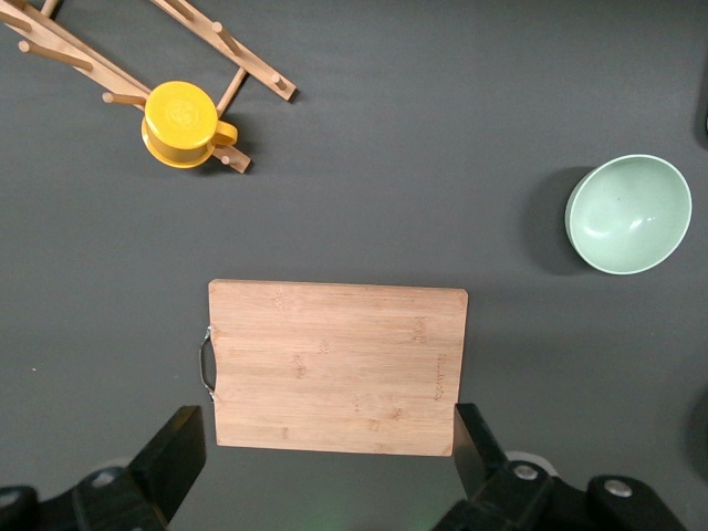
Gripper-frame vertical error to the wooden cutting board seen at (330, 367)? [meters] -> 0.102 m down.
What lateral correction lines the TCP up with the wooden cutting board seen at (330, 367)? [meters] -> 0.026 m to the left.
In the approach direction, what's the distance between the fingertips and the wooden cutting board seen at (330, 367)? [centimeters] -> About 39.7 cm.
